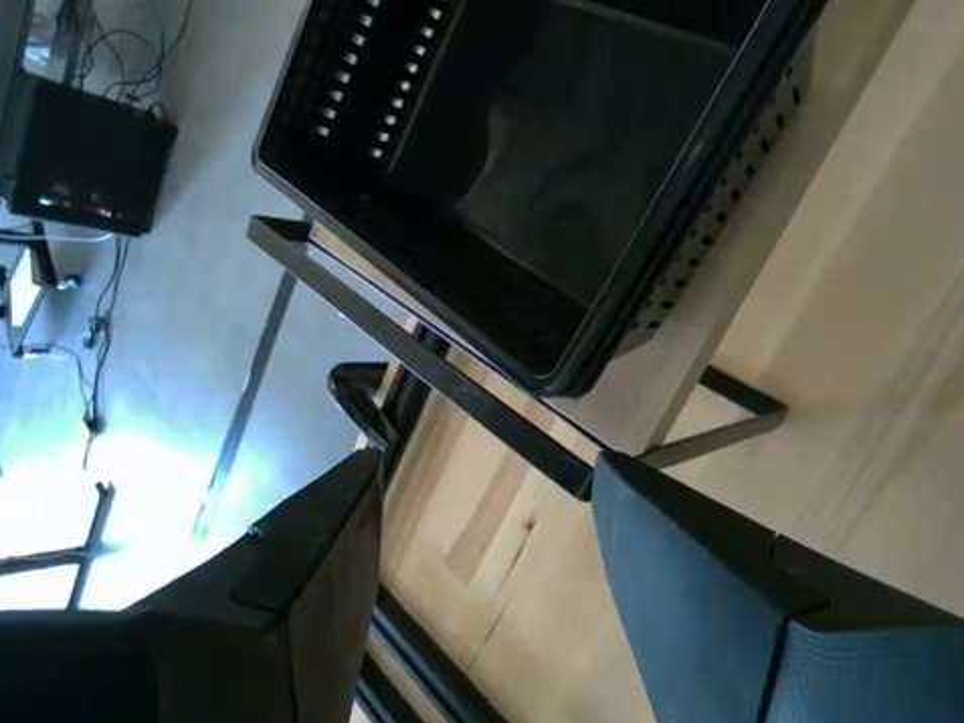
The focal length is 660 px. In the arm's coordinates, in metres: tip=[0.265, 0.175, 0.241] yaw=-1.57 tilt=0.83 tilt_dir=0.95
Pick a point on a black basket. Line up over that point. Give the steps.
Black basket: pixel (520, 142)
Going straight down, the gripper lands at: (835, 451)
Error right in the image: about -0.056 m
Error up in the image: about 0.107 m
Image right, in the arm's axes = (cos(yaw), sin(yaw)) = (cos(-1.57), sin(-1.57)) = (0.001, -1.000)
Image up, in the arm's axes = (-sin(yaw), cos(yaw)) = (1.000, 0.001)
Move = error right * image right + error up * image up = -0.056 * (0.001, -1.000) + 0.107 * (1.000, 0.001) = (0.107, 0.056) m
Goal = tip + move = (0.265, 0.175) + (0.107, 0.056) = (0.372, 0.231) m
Length of the move = sqrt(0.107^2 + 0.056^2) = 0.121 m
Lined up before moving (within 0.02 m)? 0.121 >= 0.02, so no
